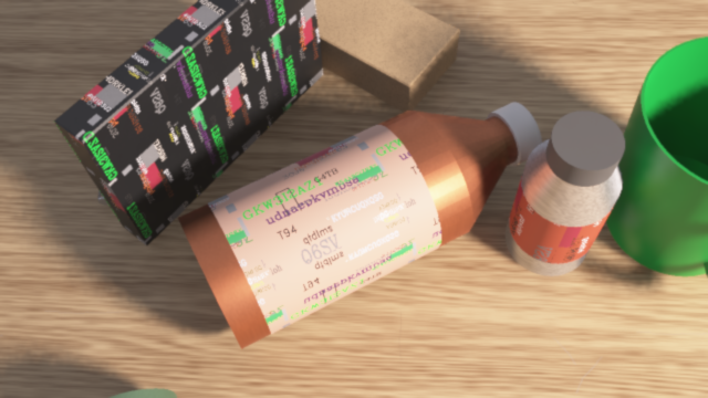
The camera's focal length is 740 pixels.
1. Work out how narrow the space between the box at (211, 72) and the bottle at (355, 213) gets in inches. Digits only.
1
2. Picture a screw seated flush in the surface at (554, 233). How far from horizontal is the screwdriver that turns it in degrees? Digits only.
0
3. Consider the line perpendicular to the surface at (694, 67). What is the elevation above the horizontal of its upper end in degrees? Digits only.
3
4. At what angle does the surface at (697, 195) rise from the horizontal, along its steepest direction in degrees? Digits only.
88
